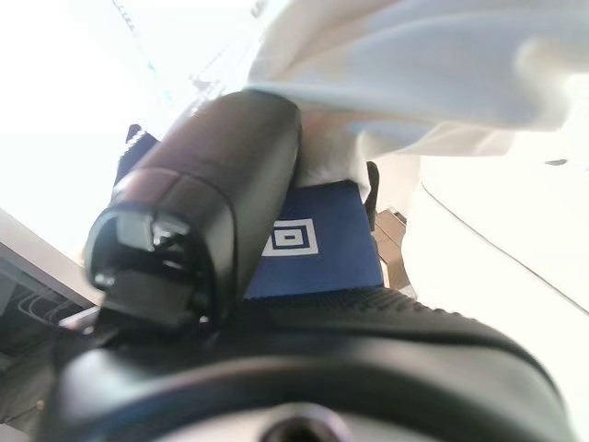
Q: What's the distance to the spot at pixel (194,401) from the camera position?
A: The depth is 42mm.
